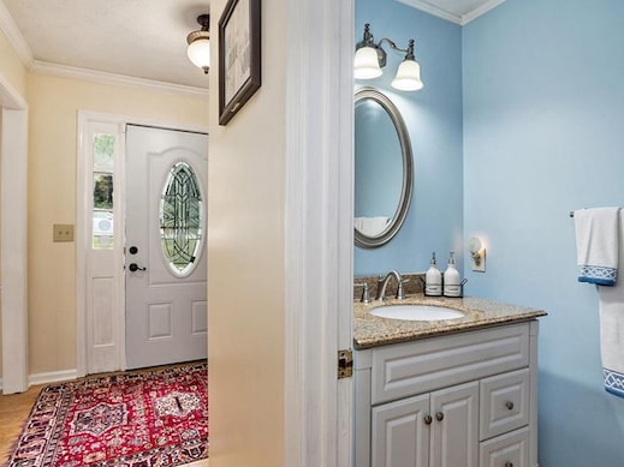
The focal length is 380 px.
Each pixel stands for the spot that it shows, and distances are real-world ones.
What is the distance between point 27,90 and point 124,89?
0.67 metres

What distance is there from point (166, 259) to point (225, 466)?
86.2 inches

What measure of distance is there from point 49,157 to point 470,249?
3058mm

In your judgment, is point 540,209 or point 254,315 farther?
point 540,209

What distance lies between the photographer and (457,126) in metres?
2.14

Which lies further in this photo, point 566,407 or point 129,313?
point 129,313

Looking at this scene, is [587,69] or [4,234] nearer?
[587,69]

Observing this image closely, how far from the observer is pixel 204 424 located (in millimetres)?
2312

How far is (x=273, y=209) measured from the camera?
96 centimetres

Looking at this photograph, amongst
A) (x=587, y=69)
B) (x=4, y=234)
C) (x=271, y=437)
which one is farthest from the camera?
(x=4, y=234)

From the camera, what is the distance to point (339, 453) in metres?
0.89

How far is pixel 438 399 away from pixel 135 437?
5.76 ft

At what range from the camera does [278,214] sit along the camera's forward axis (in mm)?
931

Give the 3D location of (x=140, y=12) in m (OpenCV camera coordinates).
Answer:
(-1.01, -1.29, 2.19)

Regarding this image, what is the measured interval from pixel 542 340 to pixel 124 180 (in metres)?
3.09

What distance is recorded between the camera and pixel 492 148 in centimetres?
201

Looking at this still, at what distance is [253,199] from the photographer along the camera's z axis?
3.66 feet

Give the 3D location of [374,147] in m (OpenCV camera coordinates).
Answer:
(0.31, -0.44, 1.92)

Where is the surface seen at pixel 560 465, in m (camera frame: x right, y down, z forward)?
(1.11, 1.04, 1.75)

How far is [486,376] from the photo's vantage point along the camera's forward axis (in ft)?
4.61

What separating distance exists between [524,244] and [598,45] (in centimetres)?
90

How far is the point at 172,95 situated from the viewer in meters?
3.32

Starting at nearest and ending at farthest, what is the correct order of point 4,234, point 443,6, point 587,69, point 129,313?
point 587,69, point 443,6, point 4,234, point 129,313
